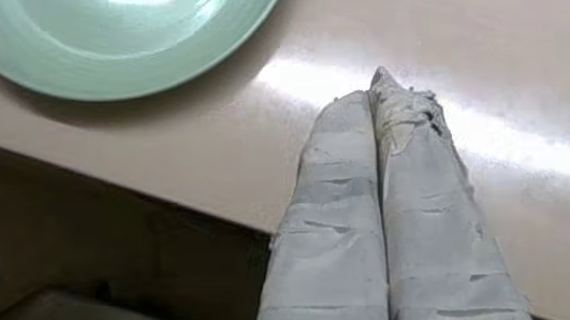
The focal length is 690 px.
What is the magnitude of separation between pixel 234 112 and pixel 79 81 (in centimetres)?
8.1

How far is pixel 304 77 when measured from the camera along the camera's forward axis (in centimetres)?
35.9

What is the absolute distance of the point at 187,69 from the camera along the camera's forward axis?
354 millimetres

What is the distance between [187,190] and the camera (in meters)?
0.36

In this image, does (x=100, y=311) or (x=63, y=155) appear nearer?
(x=63, y=155)

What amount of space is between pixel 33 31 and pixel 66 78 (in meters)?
0.04

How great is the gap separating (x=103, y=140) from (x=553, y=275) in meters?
0.24

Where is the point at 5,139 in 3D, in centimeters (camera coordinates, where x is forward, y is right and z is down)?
(36.6, -14.5, -1.1)

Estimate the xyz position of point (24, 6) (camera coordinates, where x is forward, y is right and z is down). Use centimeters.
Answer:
(37.4, -13.9, -8.2)

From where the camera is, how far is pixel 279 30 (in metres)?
0.36

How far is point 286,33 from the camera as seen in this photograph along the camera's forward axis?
363mm

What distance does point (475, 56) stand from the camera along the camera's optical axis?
13.95 inches

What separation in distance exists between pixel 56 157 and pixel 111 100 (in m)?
0.04

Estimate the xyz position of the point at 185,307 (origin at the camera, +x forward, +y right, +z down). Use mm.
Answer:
(1177, -167, 247)

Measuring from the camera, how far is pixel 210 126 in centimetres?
35.9

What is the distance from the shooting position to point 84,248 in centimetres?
121.6

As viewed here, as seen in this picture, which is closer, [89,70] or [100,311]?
[89,70]

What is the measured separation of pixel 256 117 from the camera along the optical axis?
0.36 metres

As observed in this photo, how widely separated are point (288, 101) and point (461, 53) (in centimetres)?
9.3

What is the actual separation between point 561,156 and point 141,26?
0.747ft
